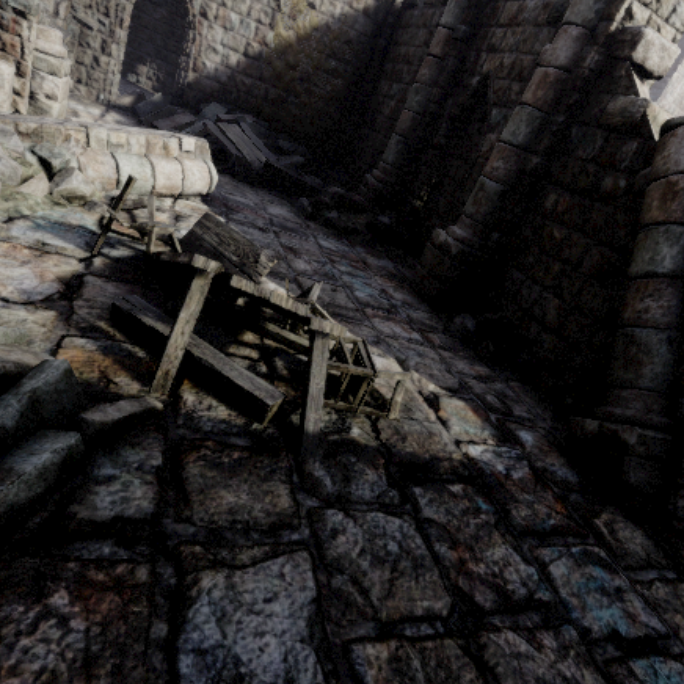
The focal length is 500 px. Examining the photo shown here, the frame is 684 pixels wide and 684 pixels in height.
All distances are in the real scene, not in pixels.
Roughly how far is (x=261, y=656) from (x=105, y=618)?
31.3 inches

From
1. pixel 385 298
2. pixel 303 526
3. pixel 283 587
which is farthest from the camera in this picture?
pixel 385 298

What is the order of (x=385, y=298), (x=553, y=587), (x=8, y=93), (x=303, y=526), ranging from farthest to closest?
(x=8, y=93), (x=385, y=298), (x=553, y=587), (x=303, y=526)

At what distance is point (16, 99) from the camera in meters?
9.84

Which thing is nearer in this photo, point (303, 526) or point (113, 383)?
point (303, 526)

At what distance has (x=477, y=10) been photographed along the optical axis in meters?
11.3

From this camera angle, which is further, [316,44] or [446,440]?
[316,44]

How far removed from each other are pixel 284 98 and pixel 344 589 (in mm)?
16252

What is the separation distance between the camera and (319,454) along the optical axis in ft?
13.6

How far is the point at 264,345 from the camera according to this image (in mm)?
5499

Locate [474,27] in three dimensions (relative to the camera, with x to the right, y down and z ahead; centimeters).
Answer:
(295, -698, 1143)

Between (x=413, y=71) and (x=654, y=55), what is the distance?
7638 millimetres

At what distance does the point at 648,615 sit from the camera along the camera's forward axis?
3921 mm

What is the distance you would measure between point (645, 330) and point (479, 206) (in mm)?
4076

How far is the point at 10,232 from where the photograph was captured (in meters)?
5.60

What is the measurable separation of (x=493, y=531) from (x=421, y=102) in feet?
36.0

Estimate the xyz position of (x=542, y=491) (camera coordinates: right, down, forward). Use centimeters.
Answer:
(198, 150, 495)

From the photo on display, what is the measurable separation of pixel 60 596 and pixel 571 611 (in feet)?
11.1

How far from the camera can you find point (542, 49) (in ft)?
30.2

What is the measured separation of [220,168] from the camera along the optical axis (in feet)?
41.3

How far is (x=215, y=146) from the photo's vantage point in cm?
1364

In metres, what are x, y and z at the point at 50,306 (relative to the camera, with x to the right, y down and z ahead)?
(-2.67, -0.31, 4.60)

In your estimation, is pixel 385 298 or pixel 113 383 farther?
pixel 385 298
